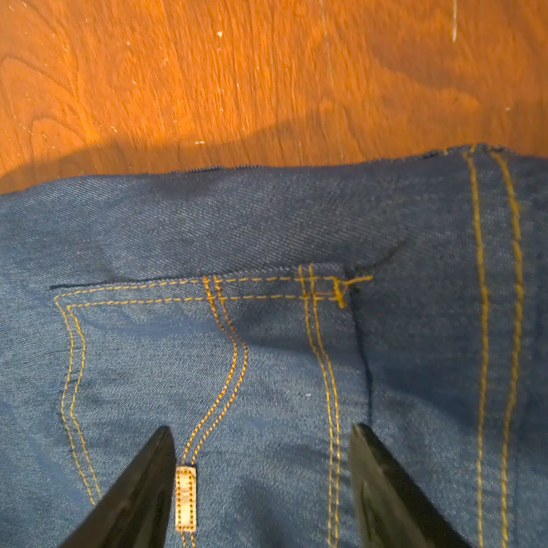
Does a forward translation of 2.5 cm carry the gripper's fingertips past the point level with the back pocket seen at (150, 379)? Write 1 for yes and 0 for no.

0

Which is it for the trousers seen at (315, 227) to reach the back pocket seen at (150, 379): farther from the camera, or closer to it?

farther

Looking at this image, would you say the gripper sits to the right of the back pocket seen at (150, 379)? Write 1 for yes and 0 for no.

1

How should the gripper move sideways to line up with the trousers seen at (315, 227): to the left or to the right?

right

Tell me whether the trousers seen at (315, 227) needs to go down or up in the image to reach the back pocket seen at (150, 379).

down

